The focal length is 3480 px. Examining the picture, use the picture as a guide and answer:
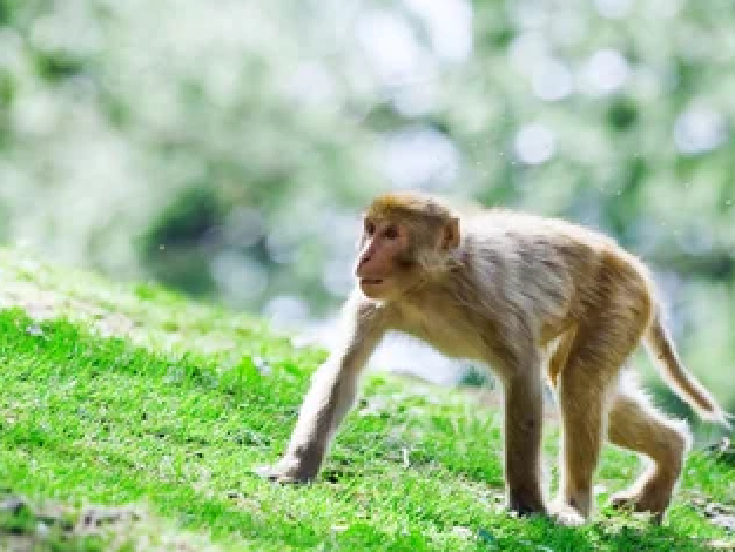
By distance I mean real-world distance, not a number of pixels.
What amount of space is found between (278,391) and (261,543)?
217 inches

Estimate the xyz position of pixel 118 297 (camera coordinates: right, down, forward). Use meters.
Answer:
(-1.53, 0.13, 21.37)

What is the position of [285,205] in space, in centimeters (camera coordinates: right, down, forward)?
(-119, -102, 5034)

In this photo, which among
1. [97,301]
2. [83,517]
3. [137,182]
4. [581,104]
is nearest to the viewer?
[83,517]

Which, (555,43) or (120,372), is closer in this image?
(120,372)

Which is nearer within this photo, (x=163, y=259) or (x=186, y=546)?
(x=186, y=546)

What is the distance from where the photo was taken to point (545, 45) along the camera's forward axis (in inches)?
1616

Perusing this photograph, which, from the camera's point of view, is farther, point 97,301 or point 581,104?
point 581,104

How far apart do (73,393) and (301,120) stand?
110 feet

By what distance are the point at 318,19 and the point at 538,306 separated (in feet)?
89.7

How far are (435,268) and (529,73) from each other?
26524 mm

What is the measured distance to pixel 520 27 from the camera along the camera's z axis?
41.5 m

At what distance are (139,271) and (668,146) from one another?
1203 cm

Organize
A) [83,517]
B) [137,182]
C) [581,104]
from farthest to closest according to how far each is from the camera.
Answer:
[137,182], [581,104], [83,517]

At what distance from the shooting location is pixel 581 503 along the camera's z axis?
51.4 ft

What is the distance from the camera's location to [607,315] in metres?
16.1

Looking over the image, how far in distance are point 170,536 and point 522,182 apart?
3143 centimetres

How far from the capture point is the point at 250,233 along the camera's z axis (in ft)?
181

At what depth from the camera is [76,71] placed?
42.2 m

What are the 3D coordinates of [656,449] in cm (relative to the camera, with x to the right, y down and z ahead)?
(136, 82, 1641)

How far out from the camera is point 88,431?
1488 centimetres

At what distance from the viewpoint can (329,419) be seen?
15174mm

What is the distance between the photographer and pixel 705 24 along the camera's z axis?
39961 mm
